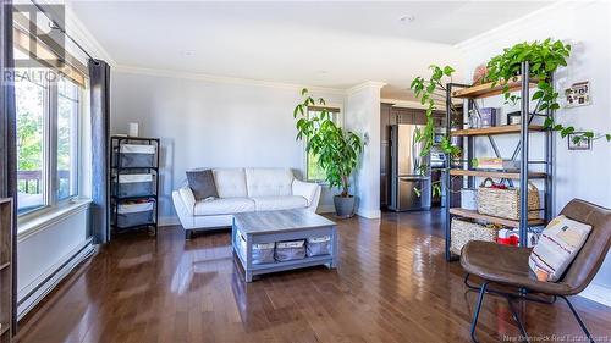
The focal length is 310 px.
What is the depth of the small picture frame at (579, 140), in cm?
236.3
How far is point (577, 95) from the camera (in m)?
2.391
